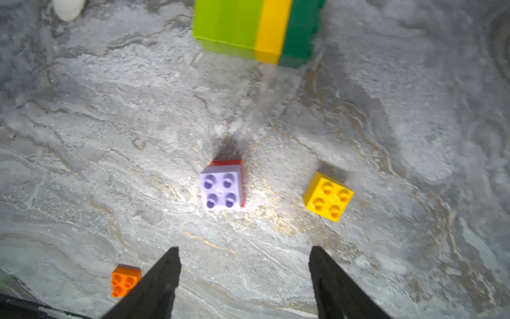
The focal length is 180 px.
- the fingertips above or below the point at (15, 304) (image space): above
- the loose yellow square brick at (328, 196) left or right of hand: right
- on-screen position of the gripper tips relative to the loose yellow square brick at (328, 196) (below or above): below
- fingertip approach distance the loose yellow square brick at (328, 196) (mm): 69
